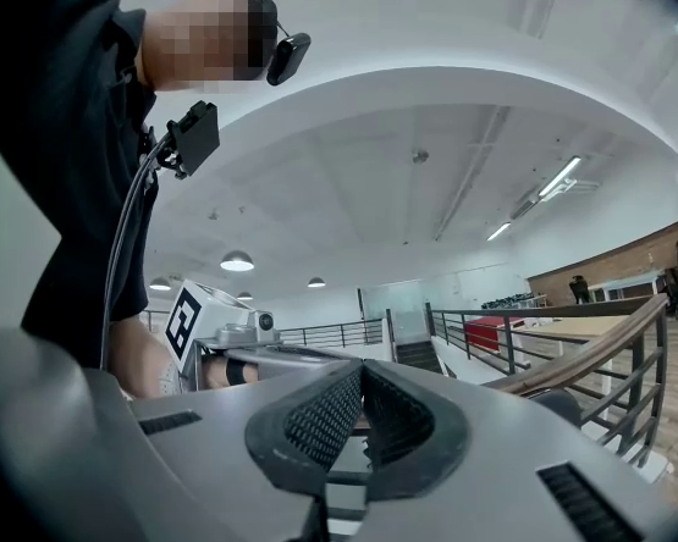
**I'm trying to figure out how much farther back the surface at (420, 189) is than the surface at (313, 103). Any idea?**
8.6 feet

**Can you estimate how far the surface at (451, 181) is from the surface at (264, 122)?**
11.7 feet

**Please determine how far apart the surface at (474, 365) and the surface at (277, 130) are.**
12.1 feet

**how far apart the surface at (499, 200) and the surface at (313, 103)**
15.9 feet

